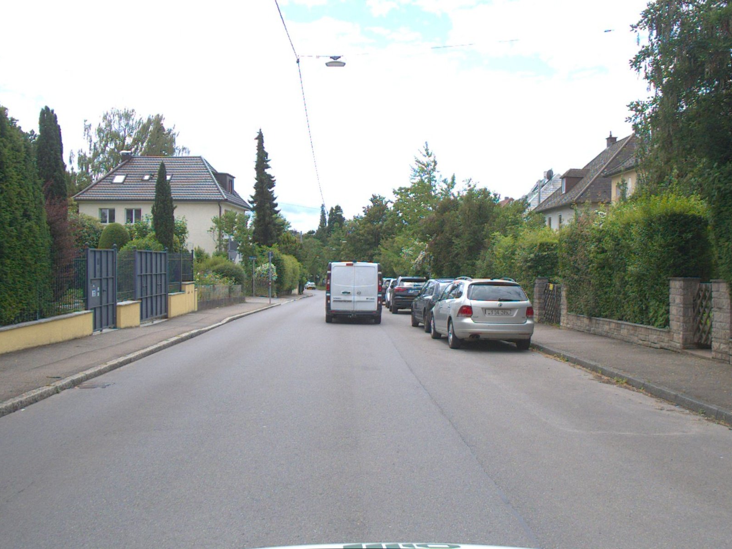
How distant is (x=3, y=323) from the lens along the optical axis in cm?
1282

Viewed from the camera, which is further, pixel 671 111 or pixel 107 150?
pixel 107 150

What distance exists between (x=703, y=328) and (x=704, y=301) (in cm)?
122

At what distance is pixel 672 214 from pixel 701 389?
204 inches

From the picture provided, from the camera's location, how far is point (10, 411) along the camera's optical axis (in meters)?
8.44

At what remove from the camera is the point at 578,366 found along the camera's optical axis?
1279 centimetres

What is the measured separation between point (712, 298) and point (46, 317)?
12.4m

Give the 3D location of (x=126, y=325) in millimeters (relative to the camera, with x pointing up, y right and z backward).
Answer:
(-1283, -6301, -19422)

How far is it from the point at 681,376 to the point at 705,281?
4.37m

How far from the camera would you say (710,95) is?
472 inches

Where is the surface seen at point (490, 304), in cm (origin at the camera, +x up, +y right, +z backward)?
(-58, 256, -1523)

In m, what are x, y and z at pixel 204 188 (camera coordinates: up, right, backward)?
(6.82, -13.42, -61.15)

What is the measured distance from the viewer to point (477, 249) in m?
35.8

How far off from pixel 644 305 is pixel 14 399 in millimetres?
11717

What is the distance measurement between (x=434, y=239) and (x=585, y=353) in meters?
26.1

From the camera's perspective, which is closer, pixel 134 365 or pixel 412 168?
pixel 134 365

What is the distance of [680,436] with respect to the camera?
7.21m

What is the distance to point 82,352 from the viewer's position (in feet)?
44.5

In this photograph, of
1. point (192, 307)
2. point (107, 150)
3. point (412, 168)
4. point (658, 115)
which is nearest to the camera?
point (658, 115)

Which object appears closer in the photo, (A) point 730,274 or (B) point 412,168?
(A) point 730,274

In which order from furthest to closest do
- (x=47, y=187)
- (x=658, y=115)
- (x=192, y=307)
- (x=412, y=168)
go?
(x=412, y=168) > (x=192, y=307) > (x=47, y=187) > (x=658, y=115)

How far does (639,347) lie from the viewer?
14.3 m

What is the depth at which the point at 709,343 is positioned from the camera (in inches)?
515
